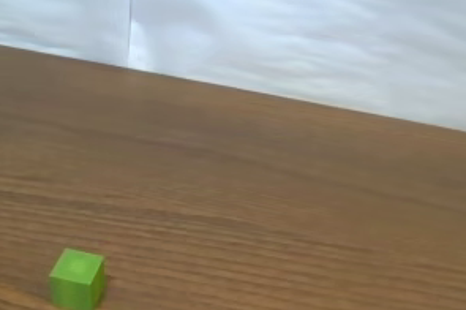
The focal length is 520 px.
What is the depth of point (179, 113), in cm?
56.3
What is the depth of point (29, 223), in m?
0.390
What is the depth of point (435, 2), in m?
0.528
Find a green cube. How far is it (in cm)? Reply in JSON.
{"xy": [79, 271], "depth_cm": 32.0}
